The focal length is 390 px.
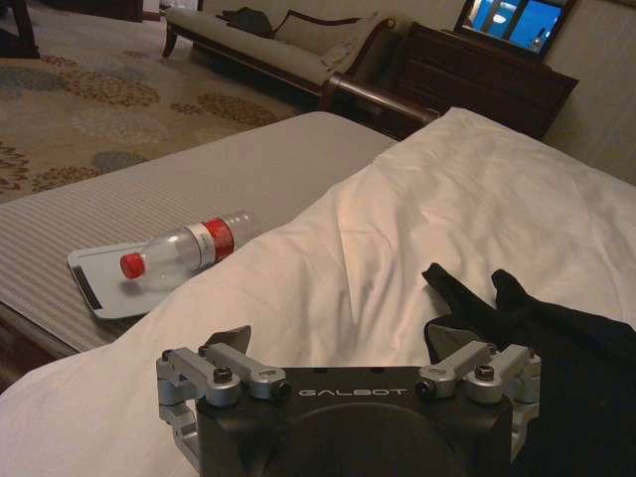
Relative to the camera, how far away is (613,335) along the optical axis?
1.330 feet

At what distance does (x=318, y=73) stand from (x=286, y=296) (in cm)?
276.9

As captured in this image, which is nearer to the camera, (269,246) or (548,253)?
(269,246)

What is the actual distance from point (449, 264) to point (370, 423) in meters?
0.375

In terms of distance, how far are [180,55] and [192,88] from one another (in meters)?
0.833

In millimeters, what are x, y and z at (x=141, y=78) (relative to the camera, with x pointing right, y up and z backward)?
(-1151, 1077, -2549)

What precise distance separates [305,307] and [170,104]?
93.37 inches

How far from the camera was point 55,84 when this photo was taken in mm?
2058

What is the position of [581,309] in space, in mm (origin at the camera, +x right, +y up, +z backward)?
(313, -79, -464)

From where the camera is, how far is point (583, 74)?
2708 millimetres

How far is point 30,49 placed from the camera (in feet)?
7.303

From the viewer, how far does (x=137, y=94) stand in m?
2.305

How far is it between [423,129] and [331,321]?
3.007 ft

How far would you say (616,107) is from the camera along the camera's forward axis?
106.60 inches

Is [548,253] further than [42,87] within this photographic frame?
No

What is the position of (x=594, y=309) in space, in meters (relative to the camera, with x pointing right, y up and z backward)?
(0.333, -0.080, -0.470)

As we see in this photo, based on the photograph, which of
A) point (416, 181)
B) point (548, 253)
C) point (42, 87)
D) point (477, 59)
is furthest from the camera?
point (477, 59)

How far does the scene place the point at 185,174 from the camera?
0.815 meters

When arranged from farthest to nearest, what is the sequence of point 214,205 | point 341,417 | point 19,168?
1. point 19,168
2. point 214,205
3. point 341,417

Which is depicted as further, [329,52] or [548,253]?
[329,52]

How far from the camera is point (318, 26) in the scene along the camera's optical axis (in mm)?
3159

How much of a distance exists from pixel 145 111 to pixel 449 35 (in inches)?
76.56

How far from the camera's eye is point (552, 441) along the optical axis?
26.7cm
